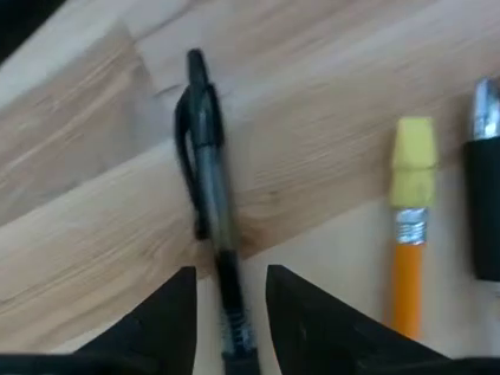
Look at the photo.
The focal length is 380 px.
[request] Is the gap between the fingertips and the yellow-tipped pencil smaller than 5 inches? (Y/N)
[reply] Y
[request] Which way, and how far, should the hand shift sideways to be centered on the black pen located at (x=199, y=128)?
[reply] left 0.4 inches
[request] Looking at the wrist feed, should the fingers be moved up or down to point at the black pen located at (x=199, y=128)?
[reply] up
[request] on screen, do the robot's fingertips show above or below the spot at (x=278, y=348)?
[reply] above
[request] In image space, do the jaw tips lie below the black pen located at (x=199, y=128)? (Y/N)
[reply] Y
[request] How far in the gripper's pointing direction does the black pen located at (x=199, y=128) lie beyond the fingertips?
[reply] 0.6 inches
